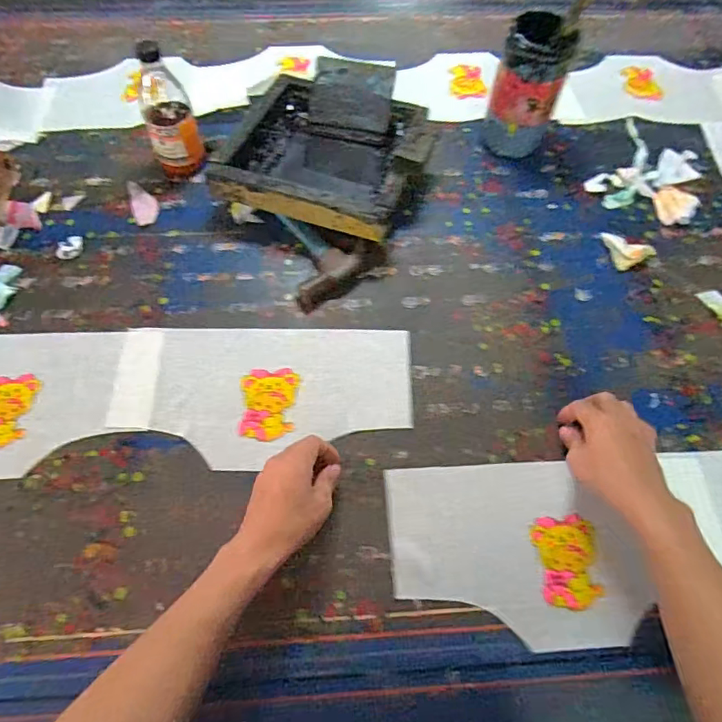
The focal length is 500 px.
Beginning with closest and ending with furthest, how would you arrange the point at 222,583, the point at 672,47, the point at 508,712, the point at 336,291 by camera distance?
the point at 222,583 → the point at 508,712 → the point at 336,291 → the point at 672,47

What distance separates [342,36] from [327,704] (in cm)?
101.7

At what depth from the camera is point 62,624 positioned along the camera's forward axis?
0.48 meters

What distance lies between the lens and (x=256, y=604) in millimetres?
471

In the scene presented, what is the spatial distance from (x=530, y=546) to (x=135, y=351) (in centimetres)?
49.6

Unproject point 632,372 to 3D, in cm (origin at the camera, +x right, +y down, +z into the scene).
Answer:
(32.8, 1.4, 60.9)

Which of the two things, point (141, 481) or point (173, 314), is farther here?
point (173, 314)

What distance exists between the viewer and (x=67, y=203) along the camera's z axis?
71.6cm

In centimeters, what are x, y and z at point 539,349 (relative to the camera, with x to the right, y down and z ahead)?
(22.1, -1.4, 62.4)

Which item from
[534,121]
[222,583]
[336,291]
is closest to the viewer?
[222,583]

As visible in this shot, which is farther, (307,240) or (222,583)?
(307,240)

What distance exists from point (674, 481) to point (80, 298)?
739 millimetres

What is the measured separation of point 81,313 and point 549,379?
584mm

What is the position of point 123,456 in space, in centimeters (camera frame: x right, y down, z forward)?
(-26.1, 10.4, 55.3)

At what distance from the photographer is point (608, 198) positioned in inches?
28.84

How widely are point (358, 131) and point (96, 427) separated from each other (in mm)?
552

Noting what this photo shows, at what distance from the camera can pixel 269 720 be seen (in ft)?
1.45

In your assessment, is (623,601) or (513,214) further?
(513,214)

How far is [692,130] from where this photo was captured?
798mm

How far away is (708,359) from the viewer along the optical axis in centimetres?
61.5

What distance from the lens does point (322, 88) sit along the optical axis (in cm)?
74.6

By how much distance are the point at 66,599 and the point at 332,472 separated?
284 millimetres

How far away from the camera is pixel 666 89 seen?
2.762 ft
